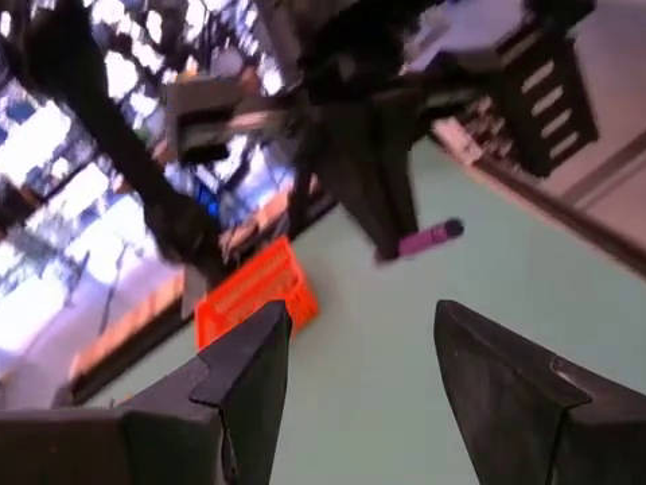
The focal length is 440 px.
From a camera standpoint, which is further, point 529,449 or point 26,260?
point 26,260

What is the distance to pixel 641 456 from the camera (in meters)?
0.046

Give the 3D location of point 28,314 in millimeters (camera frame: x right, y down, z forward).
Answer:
(-2546, 623, 3721)

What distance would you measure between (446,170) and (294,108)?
33.8cm

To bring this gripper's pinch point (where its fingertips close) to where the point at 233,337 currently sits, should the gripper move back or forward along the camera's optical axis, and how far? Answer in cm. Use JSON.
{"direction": "back", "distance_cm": 2.6}

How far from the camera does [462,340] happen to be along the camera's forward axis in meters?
0.088

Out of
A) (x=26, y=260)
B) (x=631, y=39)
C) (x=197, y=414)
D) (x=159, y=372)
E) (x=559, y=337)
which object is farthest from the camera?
(x=26, y=260)

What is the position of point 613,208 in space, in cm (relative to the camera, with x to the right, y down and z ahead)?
(87.6, -10.4, 131.0)

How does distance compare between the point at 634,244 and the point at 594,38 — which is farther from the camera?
the point at 594,38

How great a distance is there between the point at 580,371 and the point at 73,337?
3713 mm

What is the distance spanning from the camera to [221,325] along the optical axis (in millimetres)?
555

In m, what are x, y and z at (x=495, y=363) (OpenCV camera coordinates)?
(0.030, 0.021, 0.075)

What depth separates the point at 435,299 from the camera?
40.1 centimetres

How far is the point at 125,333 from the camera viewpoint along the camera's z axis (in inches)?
28.49

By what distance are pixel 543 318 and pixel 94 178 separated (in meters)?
3.699

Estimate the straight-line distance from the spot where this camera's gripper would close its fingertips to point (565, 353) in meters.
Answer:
0.256

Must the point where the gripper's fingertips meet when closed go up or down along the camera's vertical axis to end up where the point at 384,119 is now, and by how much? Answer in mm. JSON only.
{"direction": "up", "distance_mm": 80}

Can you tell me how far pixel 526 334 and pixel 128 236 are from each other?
3.766 m

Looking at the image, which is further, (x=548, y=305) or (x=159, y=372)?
(x=159, y=372)

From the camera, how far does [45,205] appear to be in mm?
3405

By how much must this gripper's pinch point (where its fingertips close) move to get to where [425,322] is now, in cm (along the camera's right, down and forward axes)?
(8.2, 5.2, 28.1)

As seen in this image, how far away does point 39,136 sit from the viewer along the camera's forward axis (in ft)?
10.580

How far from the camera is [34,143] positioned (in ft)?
10.631

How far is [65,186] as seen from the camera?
3.380 m

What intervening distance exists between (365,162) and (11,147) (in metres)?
3.891

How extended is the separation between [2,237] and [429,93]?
4150mm

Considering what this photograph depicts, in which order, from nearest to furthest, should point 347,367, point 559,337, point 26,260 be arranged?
point 559,337
point 347,367
point 26,260
